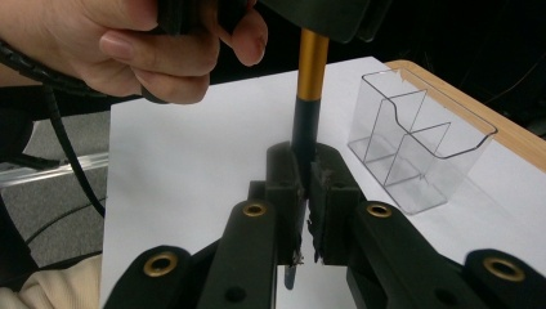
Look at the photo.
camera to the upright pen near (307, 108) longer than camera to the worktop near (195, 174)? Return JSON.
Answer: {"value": false}
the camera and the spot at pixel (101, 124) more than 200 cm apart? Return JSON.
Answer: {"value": false}
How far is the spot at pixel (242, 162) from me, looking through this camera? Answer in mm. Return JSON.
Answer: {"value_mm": 359}
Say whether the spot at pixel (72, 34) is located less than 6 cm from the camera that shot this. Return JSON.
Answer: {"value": false}
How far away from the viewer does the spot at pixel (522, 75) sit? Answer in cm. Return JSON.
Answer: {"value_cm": 117.4}
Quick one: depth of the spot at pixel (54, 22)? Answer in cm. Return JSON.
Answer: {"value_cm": 13.0}
